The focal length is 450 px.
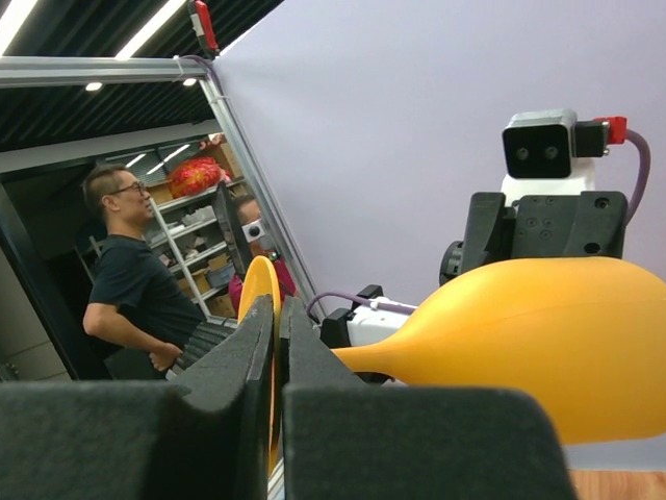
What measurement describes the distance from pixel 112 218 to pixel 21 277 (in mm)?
2556

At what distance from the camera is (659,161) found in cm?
62.6

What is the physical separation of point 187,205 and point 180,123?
102.5 centimetres

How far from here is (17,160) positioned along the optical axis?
135.70 inches

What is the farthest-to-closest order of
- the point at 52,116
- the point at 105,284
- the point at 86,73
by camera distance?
1. the point at 52,116
2. the point at 105,284
3. the point at 86,73

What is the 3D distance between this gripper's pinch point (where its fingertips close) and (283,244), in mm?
798

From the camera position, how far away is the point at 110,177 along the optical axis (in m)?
1.511

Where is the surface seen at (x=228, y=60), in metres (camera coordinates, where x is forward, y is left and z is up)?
(0.870, 0.208, 0.375)

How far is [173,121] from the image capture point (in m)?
4.617

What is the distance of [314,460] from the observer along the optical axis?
0.099 feet

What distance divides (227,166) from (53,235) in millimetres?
1844

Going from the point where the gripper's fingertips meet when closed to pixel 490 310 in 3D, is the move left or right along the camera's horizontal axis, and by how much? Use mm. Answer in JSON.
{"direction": "right", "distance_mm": 75}

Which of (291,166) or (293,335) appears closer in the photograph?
(293,335)

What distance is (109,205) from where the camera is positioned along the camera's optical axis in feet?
4.949

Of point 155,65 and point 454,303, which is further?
point 155,65

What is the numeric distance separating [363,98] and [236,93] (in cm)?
27.5

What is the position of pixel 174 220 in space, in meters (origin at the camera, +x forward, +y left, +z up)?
(4.285, 1.560, 0.292)

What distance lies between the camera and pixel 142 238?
5.329 feet

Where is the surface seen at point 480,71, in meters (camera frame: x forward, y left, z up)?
(0.681, -0.218, 0.266)

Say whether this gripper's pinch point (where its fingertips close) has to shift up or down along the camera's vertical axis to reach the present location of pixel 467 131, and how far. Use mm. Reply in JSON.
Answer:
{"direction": "up", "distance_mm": 205}

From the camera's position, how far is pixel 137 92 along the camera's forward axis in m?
3.691

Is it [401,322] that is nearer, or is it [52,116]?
[401,322]

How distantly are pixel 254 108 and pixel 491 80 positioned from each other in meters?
0.442

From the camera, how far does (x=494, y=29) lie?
654 millimetres

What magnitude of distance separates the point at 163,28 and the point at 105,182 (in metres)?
1.948

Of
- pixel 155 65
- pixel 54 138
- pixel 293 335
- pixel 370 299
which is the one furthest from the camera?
pixel 54 138

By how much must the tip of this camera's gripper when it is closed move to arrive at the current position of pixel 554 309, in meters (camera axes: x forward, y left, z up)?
(0.015, -0.095, -0.002)
